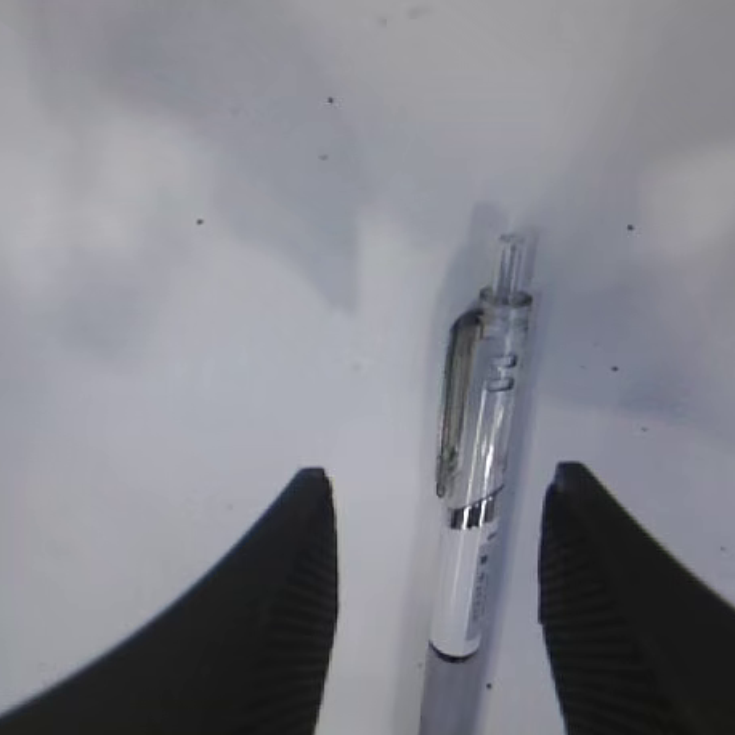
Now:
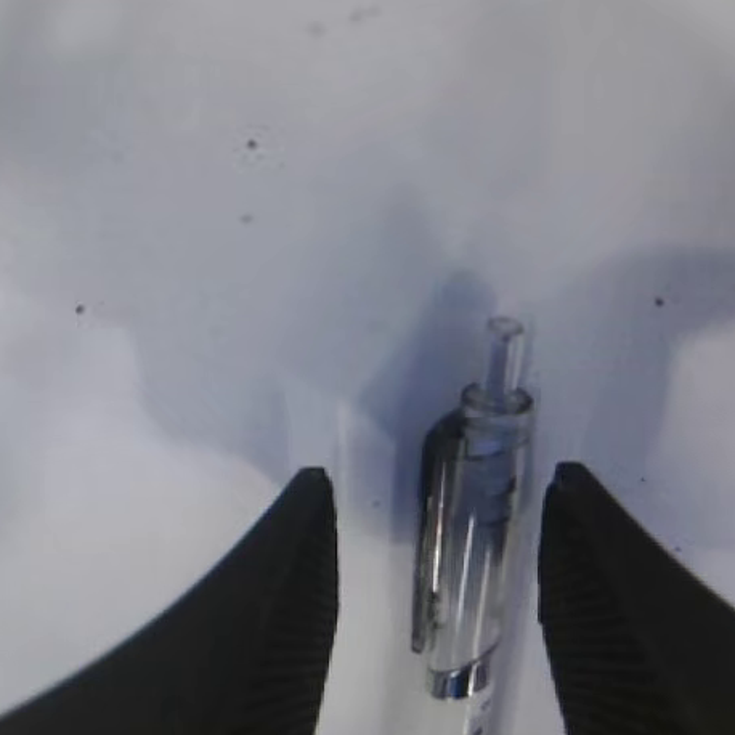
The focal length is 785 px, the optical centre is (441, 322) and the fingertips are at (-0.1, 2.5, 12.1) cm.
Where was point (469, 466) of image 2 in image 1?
[483, 344]
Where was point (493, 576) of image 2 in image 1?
[499, 432]
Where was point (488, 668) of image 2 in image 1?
[495, 505]
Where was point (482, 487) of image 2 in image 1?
[492, 361]
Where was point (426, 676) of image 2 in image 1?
[446, 513]
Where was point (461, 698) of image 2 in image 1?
[473, 528]
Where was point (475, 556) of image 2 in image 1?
[486, 415]
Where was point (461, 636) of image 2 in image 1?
[474, 478]
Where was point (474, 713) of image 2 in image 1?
[482, 541]
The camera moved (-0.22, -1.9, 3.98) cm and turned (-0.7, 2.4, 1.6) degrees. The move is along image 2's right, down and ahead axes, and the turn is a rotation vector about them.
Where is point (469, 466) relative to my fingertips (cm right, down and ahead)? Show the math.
Match in image 1: (483, 344)
Lens distortion: small
Without the rotation = (483, 344) rotated by (0.7, -2.4, -1.6) degrees = (451, 334)
Parallax in y = 334 - 466 = -132 px
Pixels from centre = 334 - 322 = 12 px
Depth = (focal length * move down - pixels from centre * move ahead) / parallax = (785 * (-1.9) - 12 * 3.98) / (-132) = (-1491.5 - 47.76) / (-132) = -1539.26 / (-132) = 11.7 cm
Right of the camera = (x - centre x) * depth / focal length = (469 - 441) * 11.7 / 785 = 0.4 cm
Down from the camera = (y - centre y) * depth / focal length = (466 - 322) * 11.7 / 785 = 2.1 cm
From the fingertips = (right, down, depth) - fingertips = (0.4, 2.1, 11.7) - (-0.1, 2.5, 12.1) = (0.5, -0.4, -0.4) cm
Would the fingertips close on that exact spot? yes
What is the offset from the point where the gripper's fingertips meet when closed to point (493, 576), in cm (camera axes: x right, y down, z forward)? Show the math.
Match in image 1: (499, 432)
Lens distortion: small
Without the rotation = (499, 432) rotated by (0.7, -2.4, -1.6) degrees = (469, 421)
Parallax in y = 421 - 576 = -155 px
Pixels from centre = 421 - 322 = 99 px
Depth = (focal length * move down - pixels from centre * move ahead) / parallax = (785 * (-1.9) - 99 * 3.98) / (-155) = (-1491.5 - 394.02) / (-155) = -1885.52 / (-155) = 12.2 cm
Right of the camera = (x - centre x) * depth / focal length = (493 - 441) * 12.2 / 785 = 0.8 cm
Down from the camera = (y - centre y) * depth / focal length = (576 - 322) * 12.2 / 785 = 3.9 cm
From the fingertips = (right, down, depth) - fingertips = (0.8, 3.9, 12.2) - (-0.1, 2.5, 12.1) = (0.9, 1.4, 0.1) cm
Would the fingertips close on that exact spot? maybe
